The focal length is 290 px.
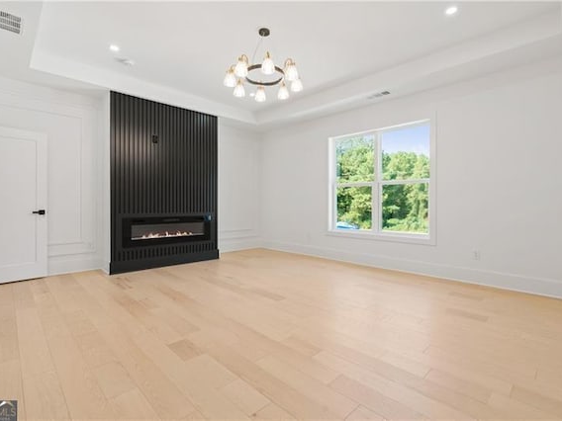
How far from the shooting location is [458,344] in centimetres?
229

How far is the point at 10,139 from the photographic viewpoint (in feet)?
12.5

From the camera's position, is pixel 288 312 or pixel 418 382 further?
pixel 288 312

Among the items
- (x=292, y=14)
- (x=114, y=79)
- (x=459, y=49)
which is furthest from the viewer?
(x=114, y=79)

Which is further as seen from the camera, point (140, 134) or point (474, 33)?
point (140, 134)

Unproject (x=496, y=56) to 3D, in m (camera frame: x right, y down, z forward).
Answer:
(2.53, -1.81, 3.48)

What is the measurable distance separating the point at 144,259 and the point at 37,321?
2195 millimetres

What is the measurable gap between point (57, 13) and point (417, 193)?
5.21 metres

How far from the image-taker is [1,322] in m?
2.53

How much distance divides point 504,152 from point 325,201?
2.93m

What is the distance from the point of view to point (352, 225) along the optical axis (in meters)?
5.63

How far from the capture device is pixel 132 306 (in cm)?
298

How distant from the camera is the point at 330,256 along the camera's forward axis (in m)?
5.78

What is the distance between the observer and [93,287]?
145 inches

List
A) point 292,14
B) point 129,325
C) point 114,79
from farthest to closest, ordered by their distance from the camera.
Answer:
1. point 114,79
2. point 292,14
3. point 129,325

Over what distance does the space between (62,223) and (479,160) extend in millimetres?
6205

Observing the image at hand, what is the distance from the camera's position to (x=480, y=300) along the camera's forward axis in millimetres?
3332

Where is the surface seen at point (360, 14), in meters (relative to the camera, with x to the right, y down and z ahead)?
(0.82, -2.04, 3.03)

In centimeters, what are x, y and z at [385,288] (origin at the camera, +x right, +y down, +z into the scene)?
(136, 101, 382)

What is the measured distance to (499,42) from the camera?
11.1 ft

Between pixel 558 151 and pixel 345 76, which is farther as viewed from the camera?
pixel 345 76

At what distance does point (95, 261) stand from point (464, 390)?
201 inches

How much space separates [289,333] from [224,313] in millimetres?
758
